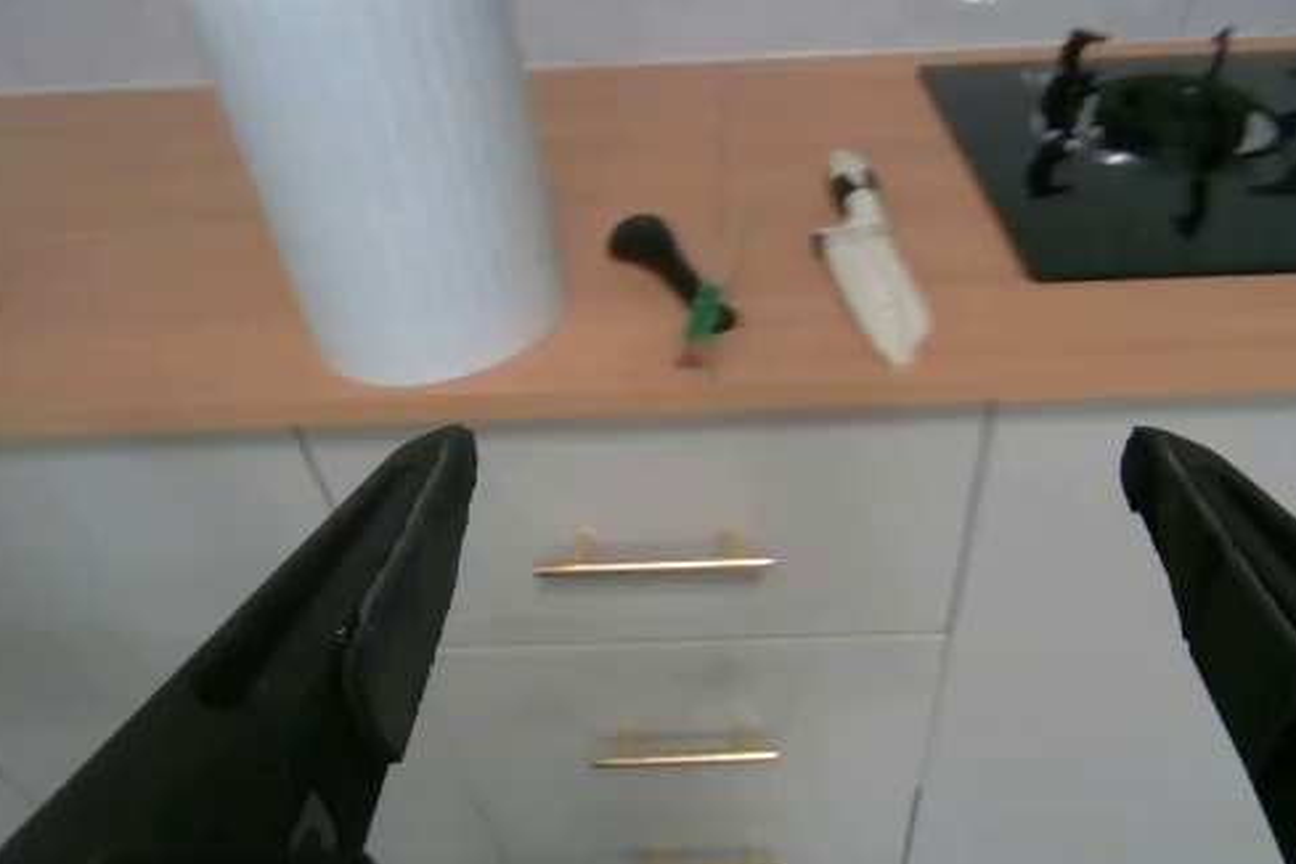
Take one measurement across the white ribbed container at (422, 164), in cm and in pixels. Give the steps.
True size ≈ 13.0 cm
Edge pixels: (261, 199), (536, 141)
Size in pixels = √((536 - 261)² + (199 - 141)²) = 281 px
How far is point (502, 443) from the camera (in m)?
0.479
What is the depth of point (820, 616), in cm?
58.3
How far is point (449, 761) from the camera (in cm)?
70.9
